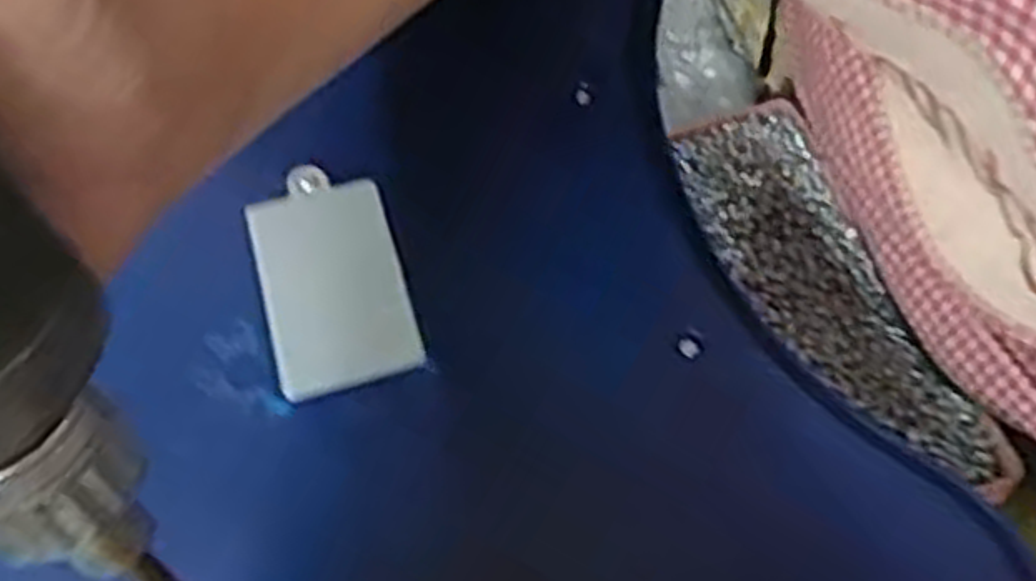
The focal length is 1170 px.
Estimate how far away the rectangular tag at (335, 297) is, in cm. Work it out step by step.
Edges: (295, 167), (358, 387)
Real size ≈ 5.6 cm
Size in the image = sqrt((358 - 295)^2 + (387 - 167)^2) = 229 px
Distance from the camera = focal length * real size / size in the image = 1170 * 5.6 / 229 = 28.6 cm
